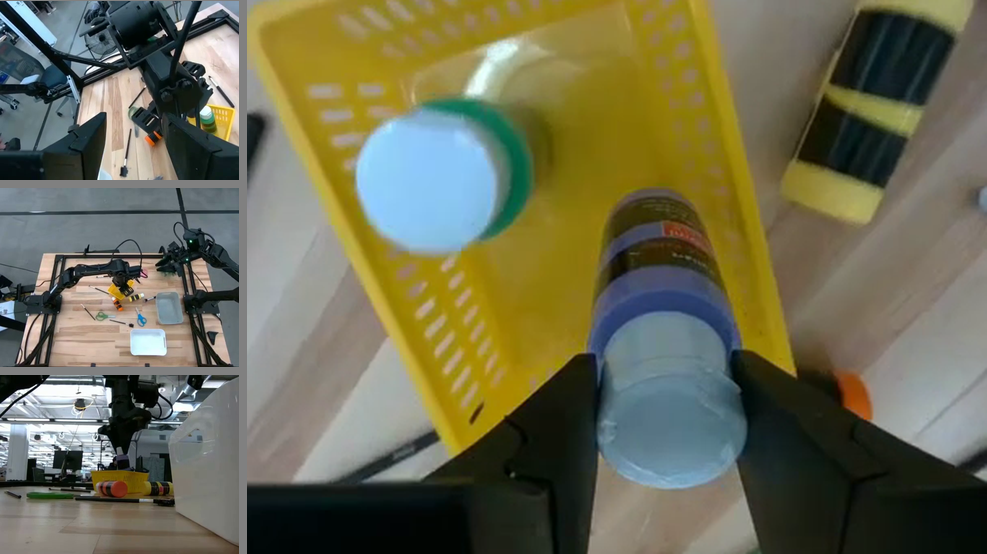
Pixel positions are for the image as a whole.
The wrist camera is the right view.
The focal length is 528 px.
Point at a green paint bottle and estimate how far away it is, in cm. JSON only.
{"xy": [444, 172], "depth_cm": 9.8}
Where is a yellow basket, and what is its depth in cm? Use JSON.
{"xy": [340, 201], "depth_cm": 14.2}
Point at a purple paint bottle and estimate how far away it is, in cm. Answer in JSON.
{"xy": [654, 292], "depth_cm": 10.6}
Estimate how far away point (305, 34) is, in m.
0.136
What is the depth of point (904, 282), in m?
0.217
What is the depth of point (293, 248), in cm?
20.5
